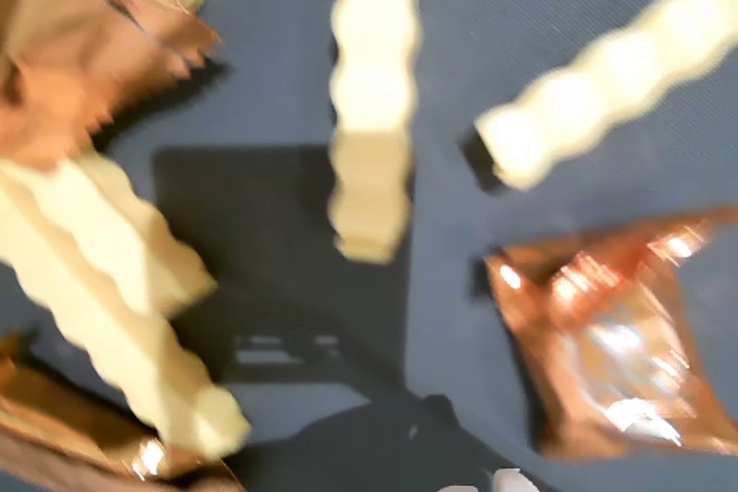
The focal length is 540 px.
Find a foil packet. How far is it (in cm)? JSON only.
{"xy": [621, 339], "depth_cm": 10.2}
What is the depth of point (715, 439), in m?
0.104
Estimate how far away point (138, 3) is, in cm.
8.3
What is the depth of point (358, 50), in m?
0.100
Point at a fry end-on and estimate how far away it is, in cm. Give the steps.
Pixel: (373, 66)
Endpoints: (332, 73), (413, 78)
Size in the image = √((413 - 332)² + (78 - 73)²) = 81 px
Real size ≈ 1.6 cm
Depth = focal length × real size / size in the image = 540 × 1.6 / 81 = 10.7 cm
